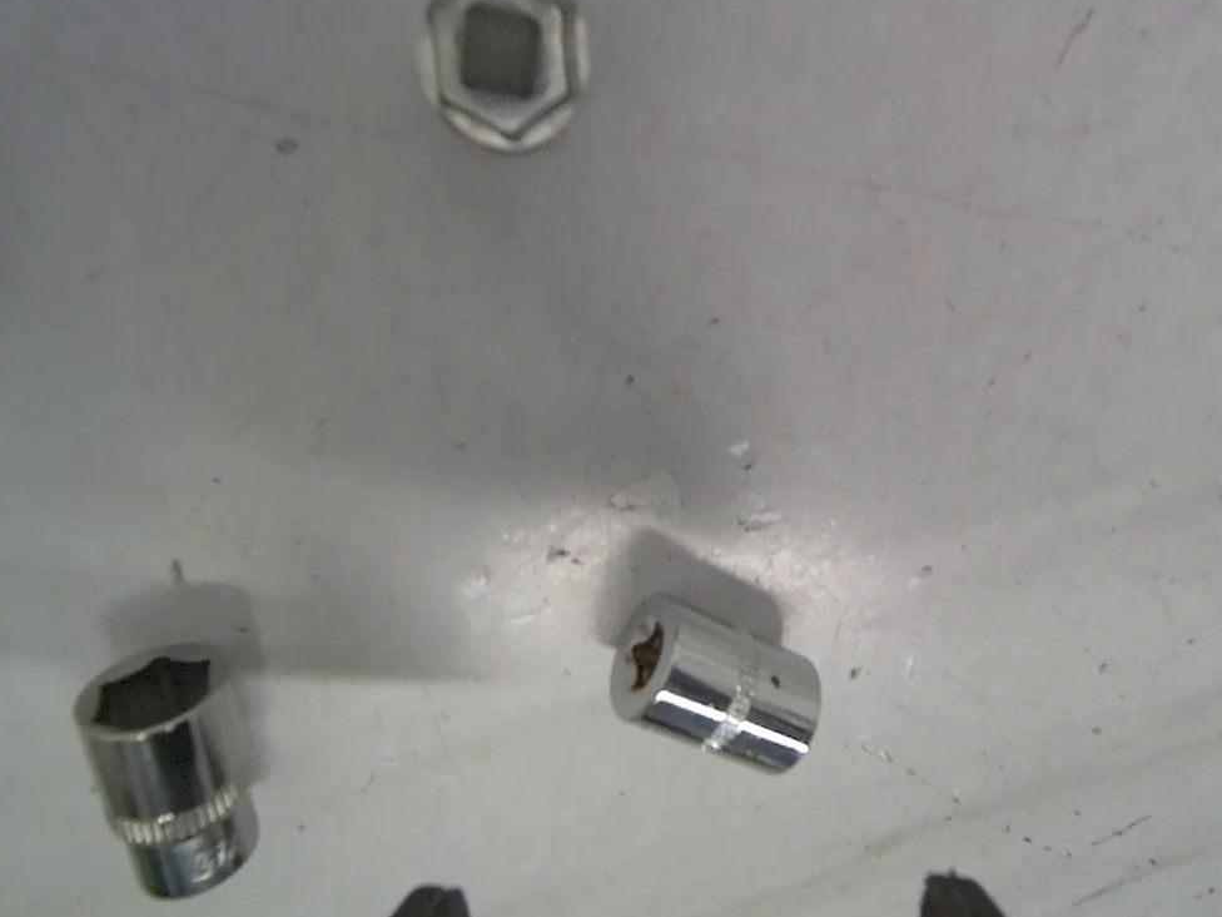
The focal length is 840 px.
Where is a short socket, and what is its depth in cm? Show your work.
Pixel: (159, 713)
Edge pixels: (137, 657), (213, 885)
Size in the image = sqrt((213 - 137)^2 + (885 - 657)^2) = 240 px
True size: about 2.8 cm
Depth = focal length * true size / size in the image = 840 * 2.8 / 240 = 9.8 cm
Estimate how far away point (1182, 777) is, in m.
0.17
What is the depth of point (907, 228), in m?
0.11
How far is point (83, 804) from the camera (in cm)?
11.1
